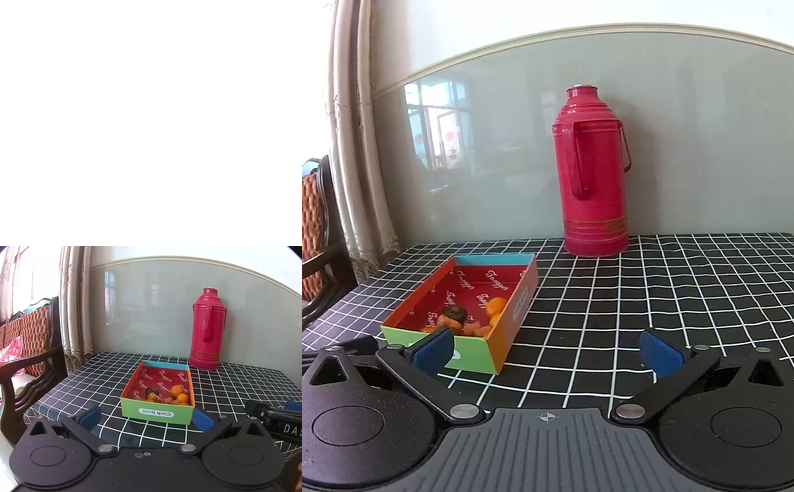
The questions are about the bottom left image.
What distance separates pixel <132, 323> from the camera?
a) 32.8cm b) 15.0cm c) 71.5cm d) 6.9cm
c
How far does the camera sit from pixel <91, 404>?
a) 35.8cm b) 75.1cm c) 157.3cm
a
which one closer to camera, the fruit box located at <157, 413> or pixel <162, 300>?
a) pixel <162, 300> b) the fruit box located at <157, 413>
b
How far back from the lens is pixel <187, 362>?
a) 15.0cm b) 31.4cm c) 65.6cm d) 7.2cm
c
How far away does pixel <75, 337> sit from the point where this was shot?
a) 66.8cm b) 135.4cm
a
Give the depth of pixel <250, 315> relative to the camera.
a) 54.5cm b) 26.1cm
a
